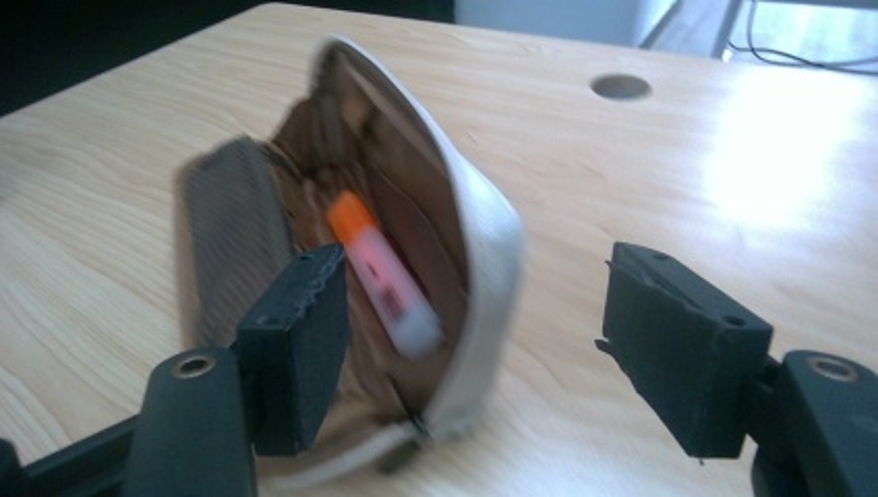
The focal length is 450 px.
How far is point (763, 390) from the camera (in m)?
0.065
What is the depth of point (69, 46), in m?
0.558
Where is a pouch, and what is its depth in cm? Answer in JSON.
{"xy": [257, 191], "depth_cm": 24.3}
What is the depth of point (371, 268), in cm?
22.8
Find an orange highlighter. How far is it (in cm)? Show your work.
Position in the image: (386, 295)
Edges: (363, 284), (400, 264)
Apparent size = sqrt((400 - 363)^2 + (284 - 264)^2) = 42 px
Actual size: about 2.1 cm
Distance from the camera = focal length * actual size / apparent size = 450 * 2.1 / 42 = 22.5 cm
